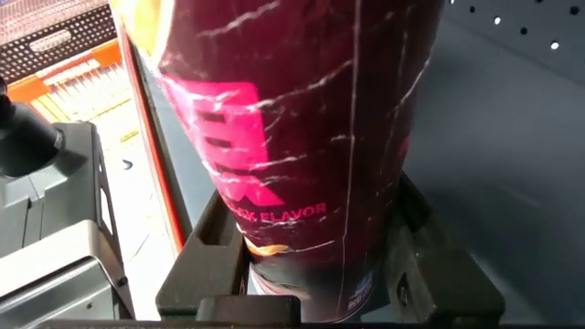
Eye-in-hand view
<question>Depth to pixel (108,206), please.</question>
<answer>About 15.2 in from the camera.</answer>
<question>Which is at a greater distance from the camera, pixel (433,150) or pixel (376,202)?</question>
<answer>Pixel (433,150) lies farther out.</answer>
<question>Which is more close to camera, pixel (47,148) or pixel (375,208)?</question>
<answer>Pixel (375,208) is closest.</answer>
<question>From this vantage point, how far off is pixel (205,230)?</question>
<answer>Approximately 3.5 in.</answer>
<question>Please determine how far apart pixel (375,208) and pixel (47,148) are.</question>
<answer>Straight line: 19.2 in.</answer>
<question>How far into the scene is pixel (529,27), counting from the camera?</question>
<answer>Looks like 8.8 in.</answer>
